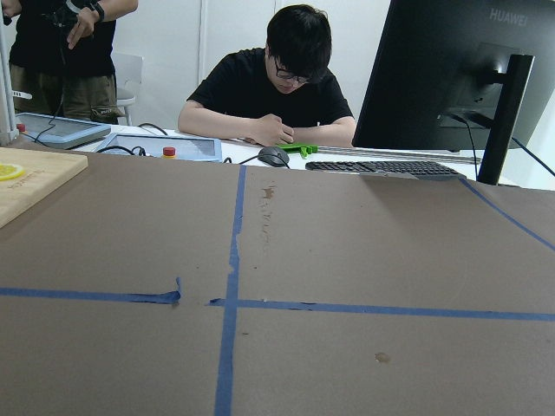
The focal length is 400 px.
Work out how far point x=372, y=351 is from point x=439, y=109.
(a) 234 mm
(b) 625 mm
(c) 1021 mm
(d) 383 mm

(b)

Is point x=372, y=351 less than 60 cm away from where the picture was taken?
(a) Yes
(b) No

(a)

